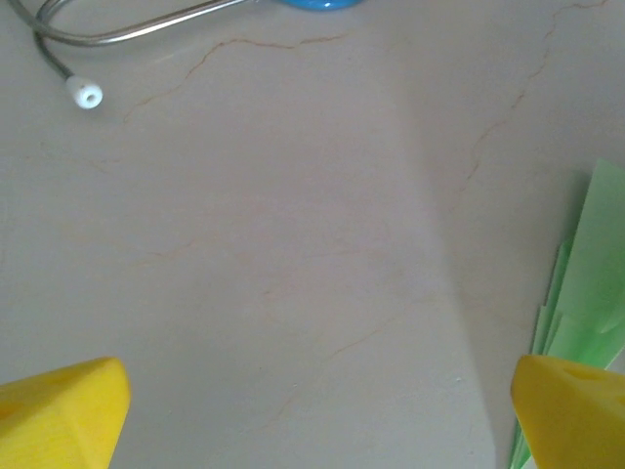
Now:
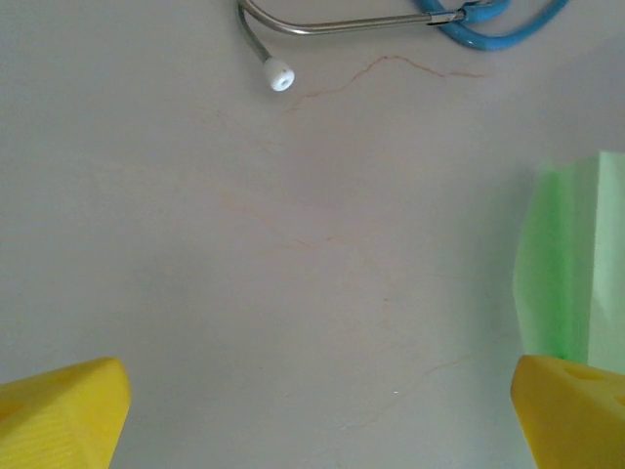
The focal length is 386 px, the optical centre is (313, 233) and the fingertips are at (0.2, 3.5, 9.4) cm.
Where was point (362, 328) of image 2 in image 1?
[244, 328]
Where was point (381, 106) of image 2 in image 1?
[225, 96]
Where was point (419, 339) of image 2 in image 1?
[313, 325]
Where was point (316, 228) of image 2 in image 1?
[173, 236]
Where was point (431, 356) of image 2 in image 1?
[331, 339]
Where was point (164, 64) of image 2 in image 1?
out of view
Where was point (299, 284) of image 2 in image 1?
[162, 297]
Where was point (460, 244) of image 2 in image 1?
[344, 217]
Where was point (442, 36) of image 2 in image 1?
[282, 7]
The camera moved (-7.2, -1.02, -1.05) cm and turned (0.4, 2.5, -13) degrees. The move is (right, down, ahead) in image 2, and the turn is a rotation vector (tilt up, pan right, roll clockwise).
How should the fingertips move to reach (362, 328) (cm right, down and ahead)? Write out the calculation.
Same point in image 1: (244, 328)
Lens distortion: small
Corrected for the turn = (244, 328) rotated by (-0.4, -2.5, 13) degrees = (206, 312)
Parallax in x = 206 - 362 = -156 px
Pixels from centre = 206 - 313 = -107 px
Depth = (focal length · move right - pixels from centre · move ahead) / parallax = (386 · (-7.2) - (-107) · (-1.05)) / (-156) = (-2779.2 - 112.35) / (-156) = -2891.55 / (-156) = 18.5 cm
Right of the camera = (x - centre x) · depth / focal length = (362 - 313) · 18.5 / 386 = 2.3 cm
Down from the camera = (y - centre y) · depth / focal length = (328 - 233) · 18.5 / 386 = 4.6 cm
Offset = (right, down, depth) - fingertips = (2.3, 4.6, 18.5) - (0.2, 3.5, 9.4) = (2.1, 1.1, 9.1) cm
Would the fingertips close on that exact spot? no
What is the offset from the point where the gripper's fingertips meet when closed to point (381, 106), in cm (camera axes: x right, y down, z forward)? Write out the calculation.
Same point in image 1: (225, 96)
Lens distortion: small
Corrected for the turn = (225, 96) rotated by (-0.4, -2.5, 13) degrees = (241, 79)
Parallax in x = 241 - 381 = -140 px
Pixels from centre = 241 - 313 = -72 px
Depth = (focal length · move right - pixels from centre · move ahead) / parallax = (386 · (-7.2) - (-72) · (-1.05)) / (-140) = (-2779.2 - 75.6) / (-140) = -2854.8 / (-140) = 20.4 cm
Right of the camera = (x - centre x) · depth / focal length = (381 - 313) · 20.4 / 386 = 3.6 cm
Down from the camera = (y - centre y) · depth / focal length = (106 - 233) · 20.4 / 386 = -6.7 cm
Offset = (right, down, depth) - fingertips = (3.6, -6.7, 20.4) - (0.2, 3.5, 9.4) = (3.4, -10.2, 11.0) cm
Would the fingertips close on that exact spot? no
